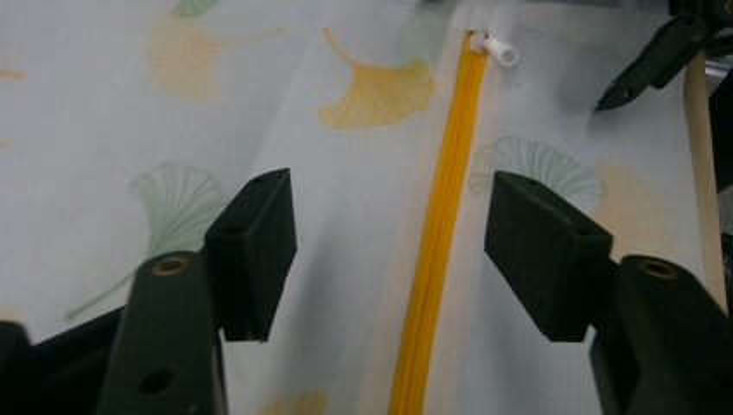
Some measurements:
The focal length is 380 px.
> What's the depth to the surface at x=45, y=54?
about 6.3 in
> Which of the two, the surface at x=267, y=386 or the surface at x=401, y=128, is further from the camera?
the surface at x=401, y=128
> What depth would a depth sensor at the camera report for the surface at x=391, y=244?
about 5.2 in
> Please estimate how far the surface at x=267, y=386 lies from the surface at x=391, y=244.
about 2.4 in
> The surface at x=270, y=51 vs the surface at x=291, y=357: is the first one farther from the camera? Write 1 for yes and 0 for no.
1
